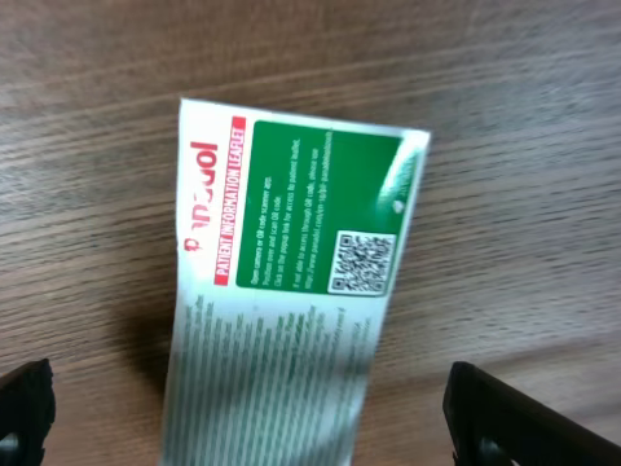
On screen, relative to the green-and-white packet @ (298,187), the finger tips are lower.
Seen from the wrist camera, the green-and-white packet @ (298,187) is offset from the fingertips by 10 mm right.
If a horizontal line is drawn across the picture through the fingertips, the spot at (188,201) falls above it.
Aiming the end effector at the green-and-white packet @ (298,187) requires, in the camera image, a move up.
